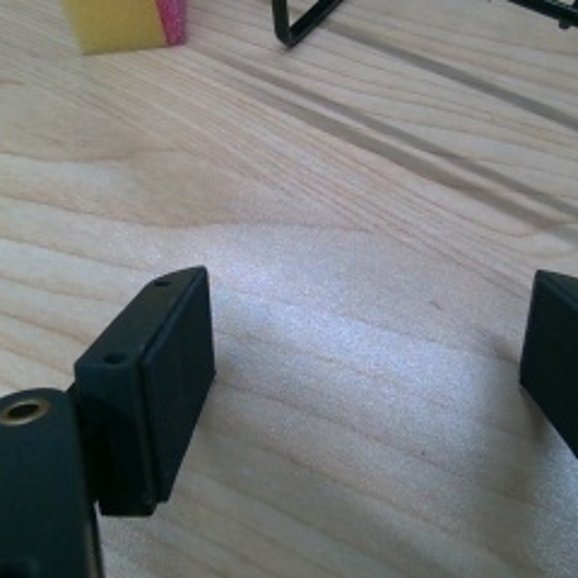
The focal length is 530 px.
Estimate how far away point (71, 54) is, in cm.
15.2
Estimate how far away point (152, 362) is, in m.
0.066
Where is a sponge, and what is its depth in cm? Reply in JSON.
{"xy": [116, 25], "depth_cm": 14.6}
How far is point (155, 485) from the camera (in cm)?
6.8
